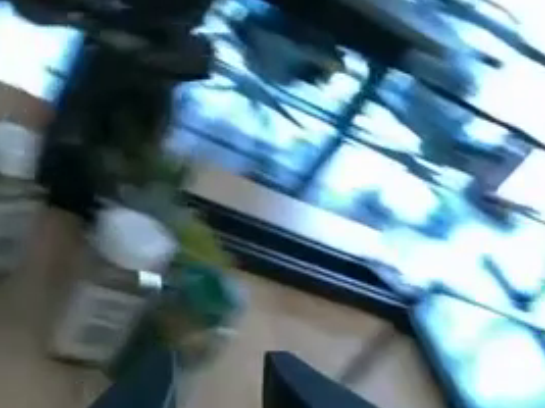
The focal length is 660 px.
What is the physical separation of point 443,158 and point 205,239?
322.6cm

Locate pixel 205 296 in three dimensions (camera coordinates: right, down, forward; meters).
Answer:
(-0.041, 0.055, 0.385)

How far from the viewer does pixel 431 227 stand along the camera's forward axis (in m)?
3.662

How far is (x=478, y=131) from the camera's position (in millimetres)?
3519

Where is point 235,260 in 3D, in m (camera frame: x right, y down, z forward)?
(-0.038, 0.055, 0.638)

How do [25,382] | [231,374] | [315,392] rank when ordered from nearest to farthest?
[315,392] → [25,382] → [231,374]

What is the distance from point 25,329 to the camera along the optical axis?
1.398 feet

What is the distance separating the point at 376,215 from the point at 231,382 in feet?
9.925

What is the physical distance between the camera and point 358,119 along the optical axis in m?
3.236

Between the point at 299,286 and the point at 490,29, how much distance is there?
286.4cm

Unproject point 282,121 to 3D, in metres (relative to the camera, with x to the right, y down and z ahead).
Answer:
(0.030, -0.378, 3.160)

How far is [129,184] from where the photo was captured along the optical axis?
48.0cm

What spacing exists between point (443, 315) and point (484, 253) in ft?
9.686

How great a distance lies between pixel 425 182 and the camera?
363.5 cm

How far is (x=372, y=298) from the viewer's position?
0.712 m

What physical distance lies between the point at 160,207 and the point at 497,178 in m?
3.411

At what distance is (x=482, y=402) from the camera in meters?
0.647

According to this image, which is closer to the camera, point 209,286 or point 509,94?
point 209,286

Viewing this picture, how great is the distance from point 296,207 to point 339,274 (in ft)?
0.370

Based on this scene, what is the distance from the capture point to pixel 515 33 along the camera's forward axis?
3.274 m

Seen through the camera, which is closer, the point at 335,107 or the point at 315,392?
the point at 315,392

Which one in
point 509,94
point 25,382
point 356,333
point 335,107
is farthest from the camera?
point 509,94
